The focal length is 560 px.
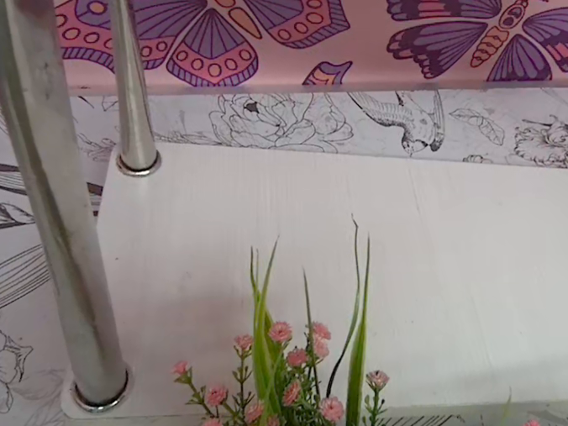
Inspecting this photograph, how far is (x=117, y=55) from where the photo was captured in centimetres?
35.3

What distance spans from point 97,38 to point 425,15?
1.098ft

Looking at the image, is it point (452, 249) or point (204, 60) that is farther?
point (204, 60)

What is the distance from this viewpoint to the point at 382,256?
0.40 metres

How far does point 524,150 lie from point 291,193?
309 mm

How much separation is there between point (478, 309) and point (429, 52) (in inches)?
13.58

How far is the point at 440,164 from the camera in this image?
468mm

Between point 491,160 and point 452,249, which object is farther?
point 491,160

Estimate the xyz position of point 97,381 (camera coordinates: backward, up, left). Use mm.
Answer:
(-309, -79, 92)

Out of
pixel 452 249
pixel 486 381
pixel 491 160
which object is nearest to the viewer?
pixel 486 381

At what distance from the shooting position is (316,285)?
38.4cm

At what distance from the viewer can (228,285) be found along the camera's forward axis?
37.7 centimetres

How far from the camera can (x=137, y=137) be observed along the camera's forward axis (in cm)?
40.3

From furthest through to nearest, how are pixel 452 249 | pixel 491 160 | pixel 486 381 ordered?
1. pixel 491 160
2. pixel 452 249
3. pixel 486 381

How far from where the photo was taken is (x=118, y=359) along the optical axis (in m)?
0.31

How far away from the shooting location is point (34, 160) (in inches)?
7.48

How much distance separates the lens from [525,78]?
26.86 inches

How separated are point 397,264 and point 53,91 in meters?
0.27

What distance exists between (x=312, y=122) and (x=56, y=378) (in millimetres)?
315

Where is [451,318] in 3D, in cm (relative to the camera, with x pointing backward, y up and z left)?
(-37.8, -6.7, -11.6)

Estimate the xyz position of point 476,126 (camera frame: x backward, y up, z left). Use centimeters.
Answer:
(-61.0, 9.2, -21.8)
